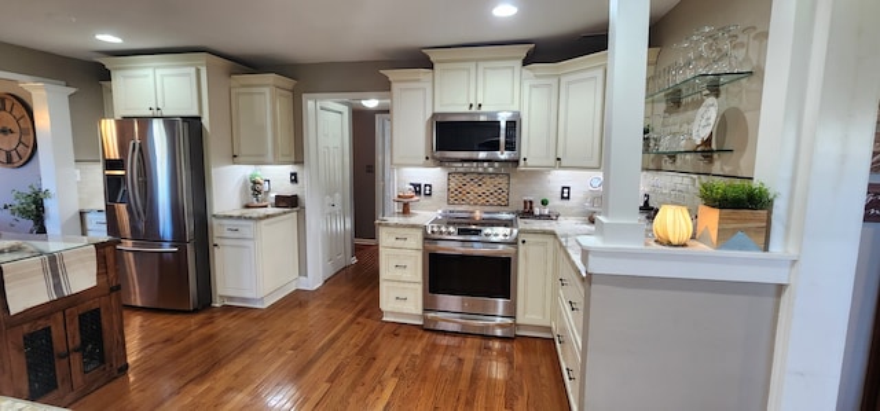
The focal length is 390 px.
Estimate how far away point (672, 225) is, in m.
1.481
